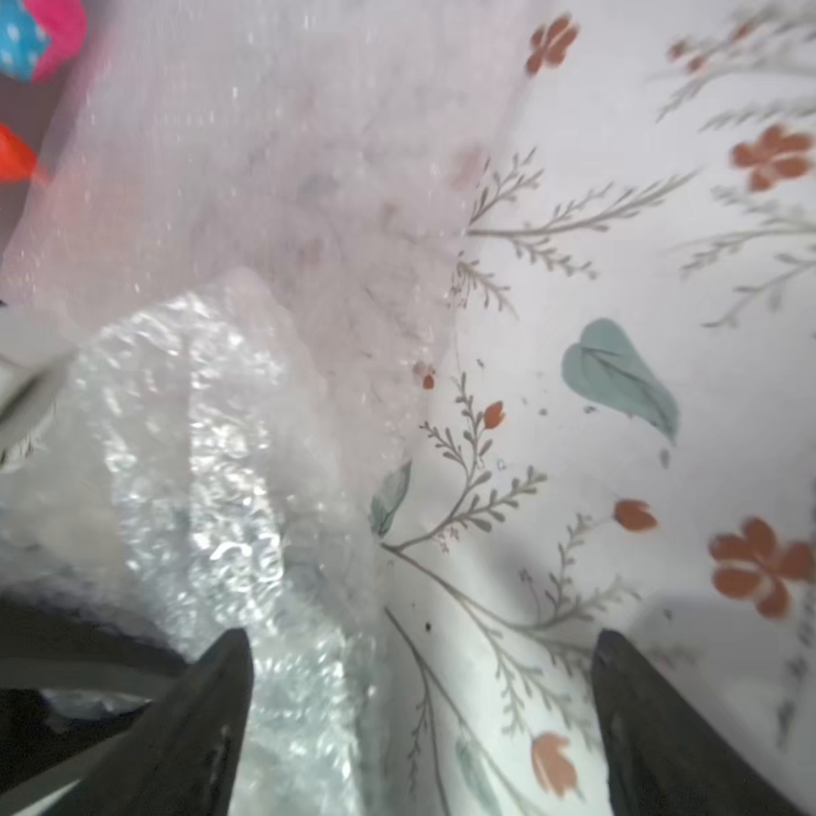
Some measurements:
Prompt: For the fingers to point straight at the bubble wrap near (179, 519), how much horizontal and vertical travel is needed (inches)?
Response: left by 2.5 inches, then up by 0.3 inches

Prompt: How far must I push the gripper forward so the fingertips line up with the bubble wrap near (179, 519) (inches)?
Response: ~1.2 inches

